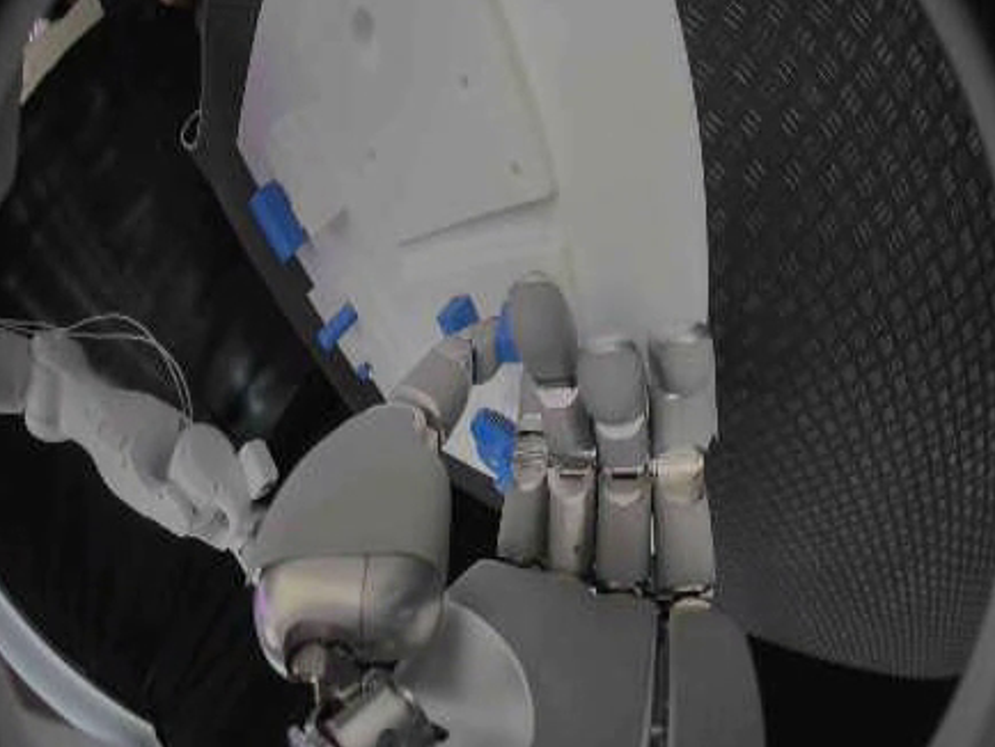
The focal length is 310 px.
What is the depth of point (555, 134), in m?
0.09
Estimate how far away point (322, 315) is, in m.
0.35
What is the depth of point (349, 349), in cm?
34.3
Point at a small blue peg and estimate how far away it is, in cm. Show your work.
Location: (494, 441)
Endpoints: (492, 409), (492, 477)
Span in the image = 477 − 409 = 68 px
Real span ≈ 5.0 cm
Distance from the camera = focal length × real span ÷ span in the image = 310 × 5.0 ÷ 68 = 22.8 cm
